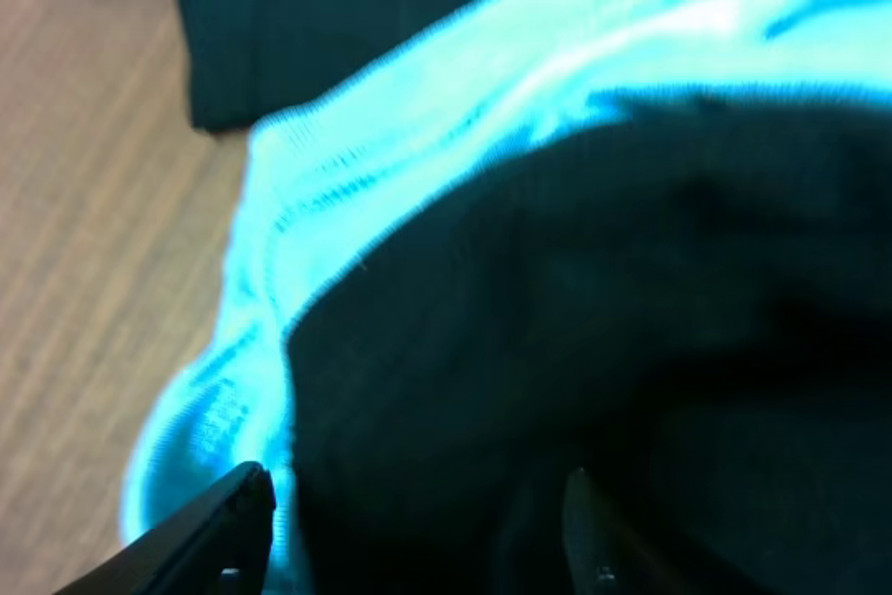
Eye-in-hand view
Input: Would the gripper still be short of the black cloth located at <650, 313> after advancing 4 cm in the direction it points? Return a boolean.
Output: False
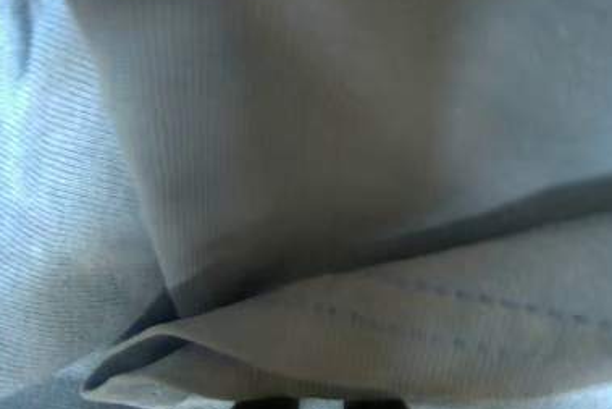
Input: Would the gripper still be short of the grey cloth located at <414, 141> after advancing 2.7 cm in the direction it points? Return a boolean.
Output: False
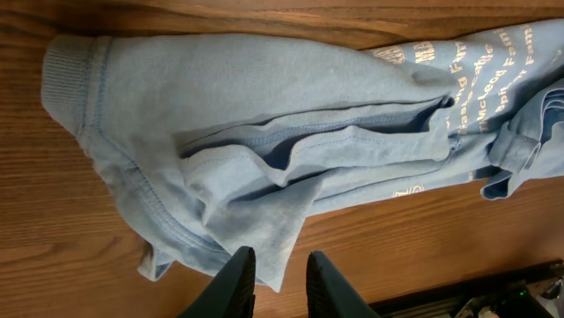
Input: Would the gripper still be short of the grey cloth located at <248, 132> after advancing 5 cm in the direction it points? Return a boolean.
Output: True
